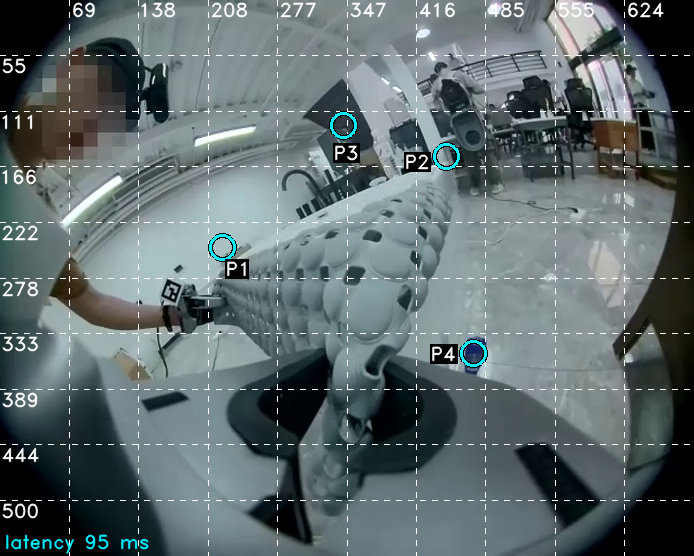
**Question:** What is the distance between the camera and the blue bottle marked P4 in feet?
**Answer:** 1.1

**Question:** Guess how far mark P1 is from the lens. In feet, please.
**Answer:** 10.0

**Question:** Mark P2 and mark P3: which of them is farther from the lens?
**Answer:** mark P3

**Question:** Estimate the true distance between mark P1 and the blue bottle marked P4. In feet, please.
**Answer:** 13.6

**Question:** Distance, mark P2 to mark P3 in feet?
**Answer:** 9.1

